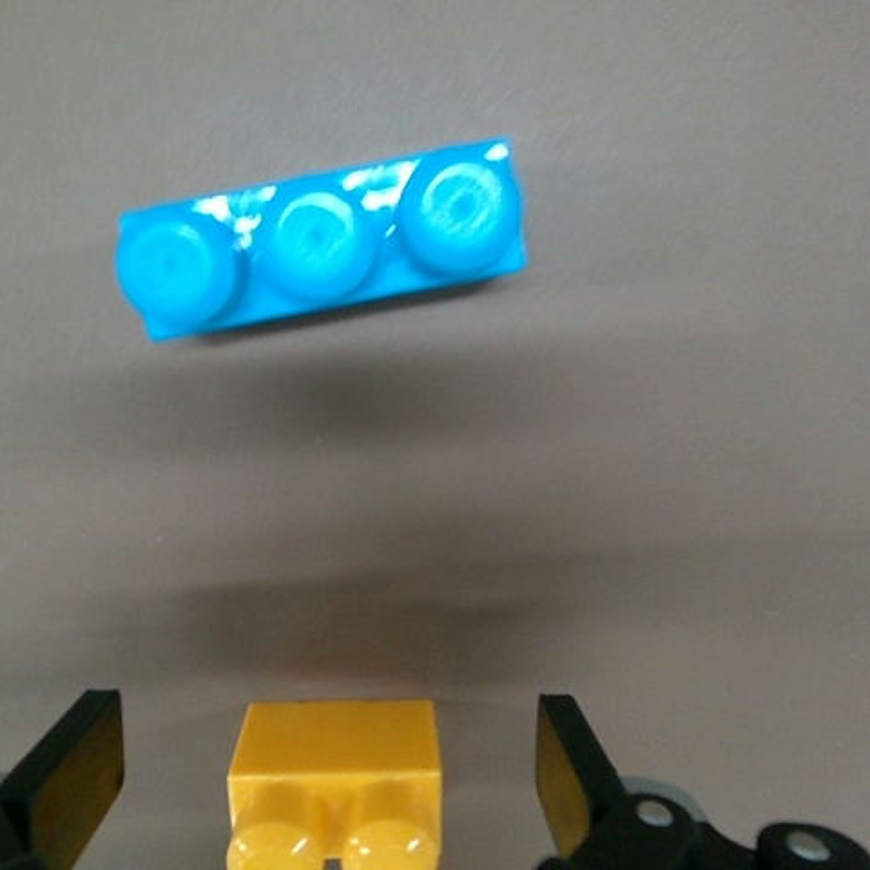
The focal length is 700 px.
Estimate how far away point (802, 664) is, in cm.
23.5
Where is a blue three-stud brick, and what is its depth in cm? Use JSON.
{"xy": [421, 222], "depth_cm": 15.4}
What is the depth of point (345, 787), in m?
0.20
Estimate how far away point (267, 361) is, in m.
0.21
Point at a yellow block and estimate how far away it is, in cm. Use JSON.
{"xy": [332, 778], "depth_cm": 20.4}
